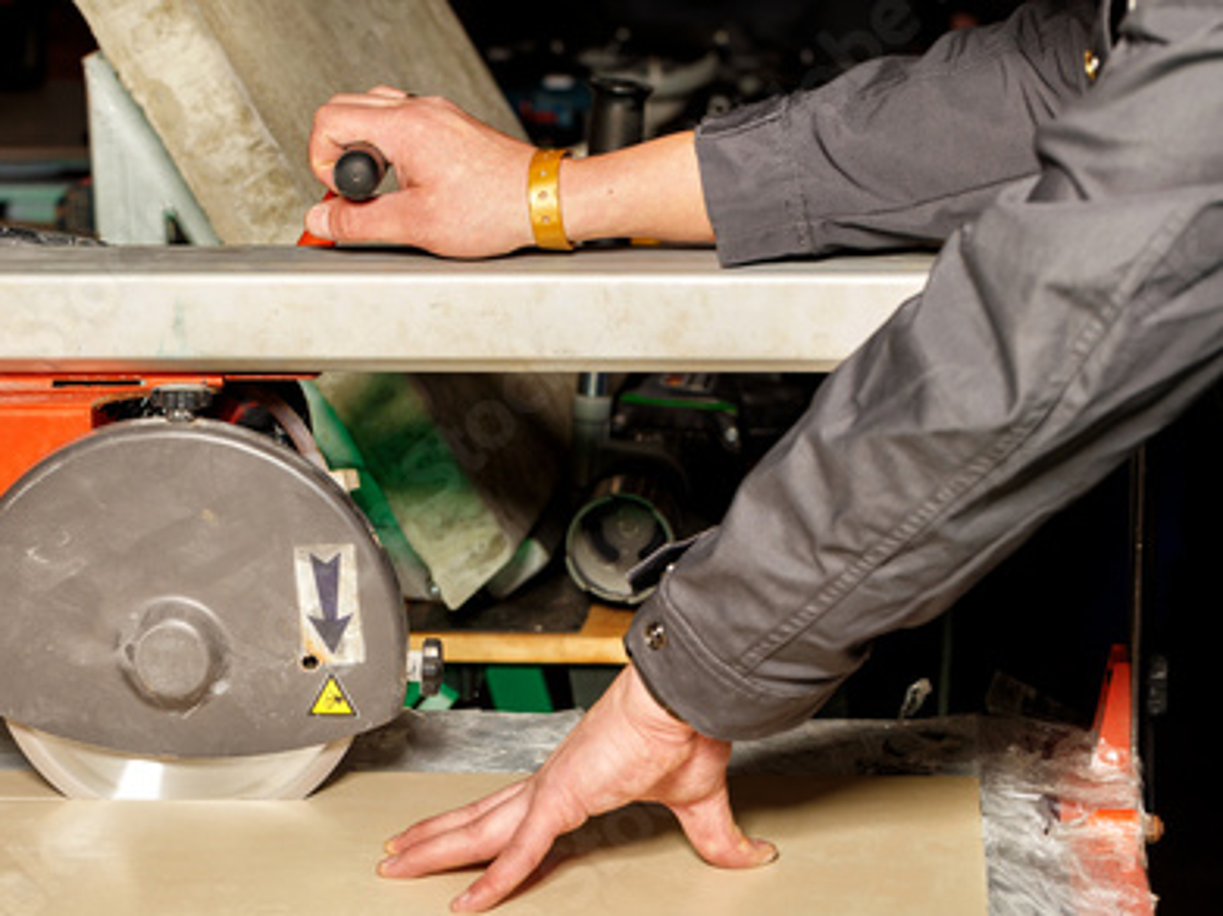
**Question:** What's the straight distance from the jacket cuff @ [752, 186] over to the circular saw blade @ [173, 770] (meters)?
**Answer:** Around 0.45 metres.

